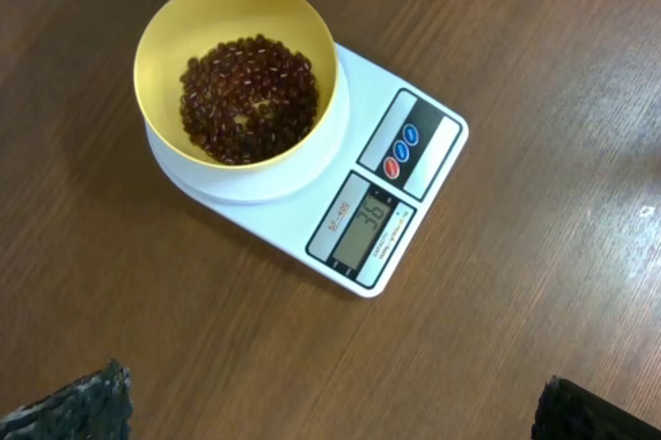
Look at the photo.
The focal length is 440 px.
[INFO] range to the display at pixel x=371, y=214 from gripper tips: 22.7 centimetres
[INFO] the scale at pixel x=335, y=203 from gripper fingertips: 22.4 centimetres
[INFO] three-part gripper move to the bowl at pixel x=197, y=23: 9.2 centimetres to the left, 7.5 centimetres up, 24.4 centimetres forward
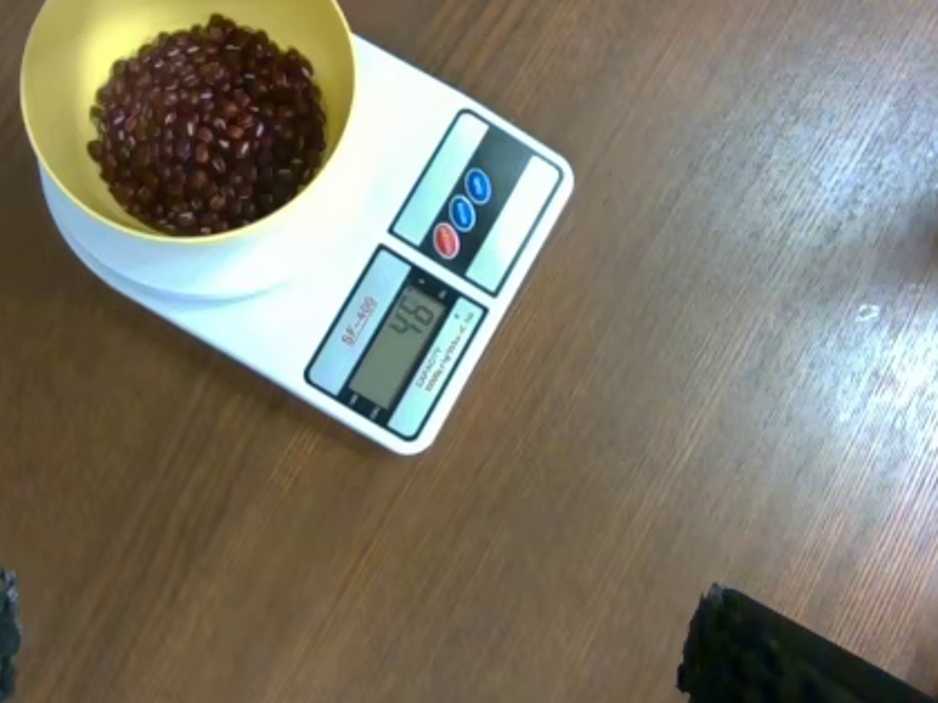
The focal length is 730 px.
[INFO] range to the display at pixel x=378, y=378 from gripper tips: 21.7 centimetres
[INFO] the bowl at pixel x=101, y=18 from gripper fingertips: 26.9 centimetres
